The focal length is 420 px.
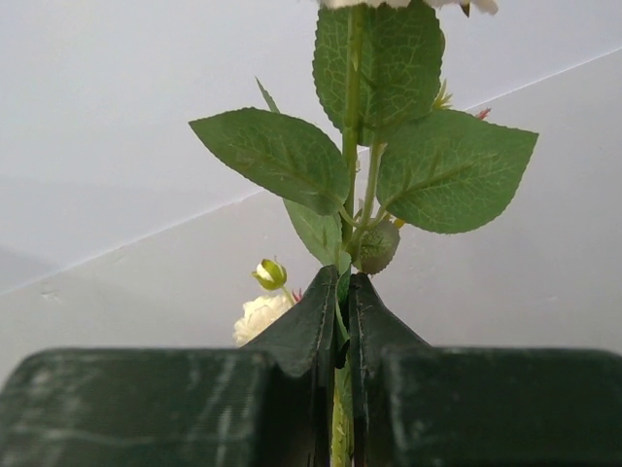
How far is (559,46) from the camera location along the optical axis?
0.418 meters

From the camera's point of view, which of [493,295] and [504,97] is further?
[493,295]

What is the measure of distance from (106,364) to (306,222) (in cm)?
11.1

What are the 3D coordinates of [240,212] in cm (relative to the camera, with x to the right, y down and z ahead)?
(-8.8, -2.7, 54.8)

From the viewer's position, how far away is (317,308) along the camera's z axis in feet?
0.349

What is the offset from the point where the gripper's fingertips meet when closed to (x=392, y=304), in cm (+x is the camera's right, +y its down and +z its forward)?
(9.2, 7.2, 37.6)

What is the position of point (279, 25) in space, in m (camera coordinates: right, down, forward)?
(-0.035, -0.238, 0.486)

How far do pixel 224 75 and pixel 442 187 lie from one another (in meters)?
0.465

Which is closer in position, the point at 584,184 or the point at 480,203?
the point at 480,203

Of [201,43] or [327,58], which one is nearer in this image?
[327,58]

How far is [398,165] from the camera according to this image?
0.363 feet

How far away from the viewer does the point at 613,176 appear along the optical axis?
43.3 cm

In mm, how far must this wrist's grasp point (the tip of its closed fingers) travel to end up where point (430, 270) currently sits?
382

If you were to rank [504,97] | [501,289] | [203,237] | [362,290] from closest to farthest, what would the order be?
[362,290] < [504,97] < [501,289] < [203,237]

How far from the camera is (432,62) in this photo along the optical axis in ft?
0.349

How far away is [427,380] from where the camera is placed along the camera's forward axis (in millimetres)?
32

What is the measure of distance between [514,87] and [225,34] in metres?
0.335

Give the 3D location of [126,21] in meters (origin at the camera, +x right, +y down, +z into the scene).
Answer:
(-0.221, -0.255, 0.527)

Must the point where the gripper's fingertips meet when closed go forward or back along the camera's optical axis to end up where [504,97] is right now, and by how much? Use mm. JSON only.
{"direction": "forward", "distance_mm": 292}

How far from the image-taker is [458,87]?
452 mm

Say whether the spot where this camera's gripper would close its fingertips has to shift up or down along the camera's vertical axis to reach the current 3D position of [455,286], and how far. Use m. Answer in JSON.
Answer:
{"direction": "down", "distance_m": 0.048}

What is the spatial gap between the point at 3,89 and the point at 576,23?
697mm

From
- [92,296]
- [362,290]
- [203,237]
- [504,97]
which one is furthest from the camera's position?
[92,296]

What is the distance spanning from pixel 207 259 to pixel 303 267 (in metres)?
0.131

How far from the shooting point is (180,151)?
0.549 m

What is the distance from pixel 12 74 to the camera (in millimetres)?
576

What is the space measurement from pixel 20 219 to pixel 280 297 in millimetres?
445
